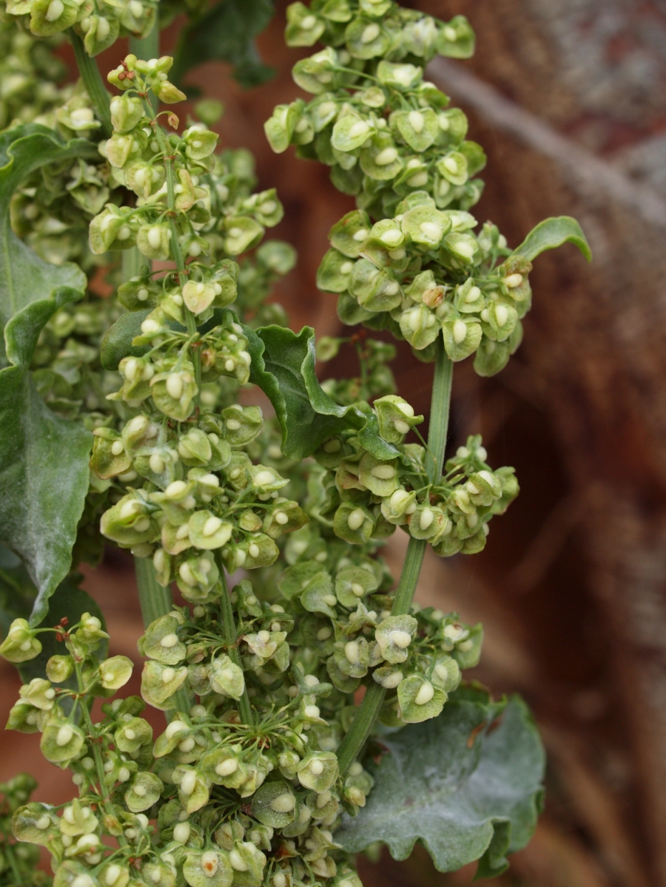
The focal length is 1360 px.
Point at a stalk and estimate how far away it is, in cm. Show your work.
Location: (411, 556)
Edge pixels: (343, 772), (443, 340)
Size in the image = sqrt((443 - 343)^2 + (772 - 340)^2) = 443 px
True size ≈ 4.7 cm
Distance = focal length * true size / size in the image = 1360 * 4.7 / 443 = 14.4 cm
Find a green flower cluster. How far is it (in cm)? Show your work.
Location: (175, 191)
Edge pixels: (119, 66), (228, 302)
Size in the image = sqrt((228 - 119)^2 + (302 - 66)^2) = 260 px
True size ≈ 2.6 cm
Distance = focal length * true size / size in the image = 1360 * 2.6 / 260 = 13.6 cm
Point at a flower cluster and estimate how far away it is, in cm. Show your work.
Location: (408, 487)
Edge pixels: (314, 473), (509, 503)
Size in the image = sqrt((509 - 314)^2 + (503 - 473)^2) = 197 px
True size ≈ 2.1 cm
Distance = focal length * true size / size in the image = 1360 * 2.1 / 197 = 14.5 cm
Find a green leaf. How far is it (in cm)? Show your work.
Location: (456, 786)
Edge pixels: (354, 852), (536, 733)
Size in the image = sqrt((536 - 354)^2 + (852 - 733)^2) = 217 px
True size ≈ 2.6 cm
Distance = focal length * true size / size in the image = 1360 * 2.6 / 217 = 16.3 cm
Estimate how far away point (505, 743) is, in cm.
18.0
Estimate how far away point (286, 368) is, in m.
0.144
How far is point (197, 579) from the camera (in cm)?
12.8
